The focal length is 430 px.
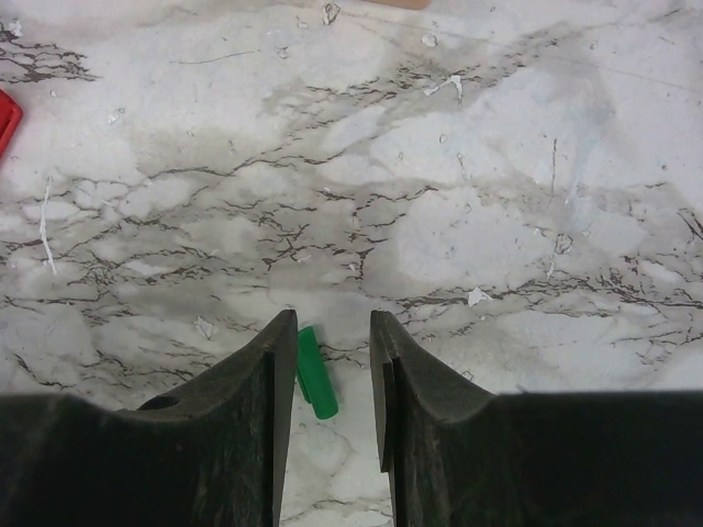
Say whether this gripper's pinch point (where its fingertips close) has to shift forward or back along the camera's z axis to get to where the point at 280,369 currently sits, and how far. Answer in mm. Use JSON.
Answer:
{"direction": "back", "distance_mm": 40}

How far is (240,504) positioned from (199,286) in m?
0.135

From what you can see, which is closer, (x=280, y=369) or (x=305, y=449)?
(x=280, y=369)

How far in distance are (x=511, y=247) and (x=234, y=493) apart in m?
0.154

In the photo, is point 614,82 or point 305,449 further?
point 305,449

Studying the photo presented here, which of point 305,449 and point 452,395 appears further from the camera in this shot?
point 305,449

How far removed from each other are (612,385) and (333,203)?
0.151m

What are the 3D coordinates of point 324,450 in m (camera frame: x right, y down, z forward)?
(-0.014, 0.088, 0.204)

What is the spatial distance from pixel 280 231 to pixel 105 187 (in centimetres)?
7.9

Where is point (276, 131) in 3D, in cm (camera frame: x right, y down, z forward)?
(-3.3, -5.7, 18.2)

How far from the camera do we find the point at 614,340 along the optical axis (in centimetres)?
19.2

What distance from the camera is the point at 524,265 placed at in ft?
0.615

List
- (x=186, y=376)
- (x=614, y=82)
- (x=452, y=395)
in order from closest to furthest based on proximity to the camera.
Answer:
(x=452, y=395)
(x=614, y=82)
(x=186, y=376)

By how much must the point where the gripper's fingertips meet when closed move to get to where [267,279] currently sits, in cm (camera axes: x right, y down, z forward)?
(-3.1, -1.2, 4.3)

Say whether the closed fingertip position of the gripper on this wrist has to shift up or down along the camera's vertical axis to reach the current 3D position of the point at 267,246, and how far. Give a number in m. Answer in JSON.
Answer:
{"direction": "up", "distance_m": 0.027}

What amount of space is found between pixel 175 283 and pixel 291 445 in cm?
9.3

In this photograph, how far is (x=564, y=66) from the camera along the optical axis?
0.174m

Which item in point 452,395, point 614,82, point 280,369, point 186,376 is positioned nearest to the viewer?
point 452,395

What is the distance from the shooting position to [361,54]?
0.577 ft

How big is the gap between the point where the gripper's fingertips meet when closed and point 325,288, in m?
0.044

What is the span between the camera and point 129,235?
190 millimetres

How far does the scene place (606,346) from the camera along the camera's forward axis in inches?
7.56

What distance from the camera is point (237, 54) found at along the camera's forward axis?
0.581 ft

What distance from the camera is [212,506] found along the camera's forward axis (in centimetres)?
6.4

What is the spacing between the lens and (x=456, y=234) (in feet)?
0.611

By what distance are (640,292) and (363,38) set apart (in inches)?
6.34

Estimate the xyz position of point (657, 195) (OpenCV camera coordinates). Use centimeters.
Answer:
(12.9, -2.9, 18.1)
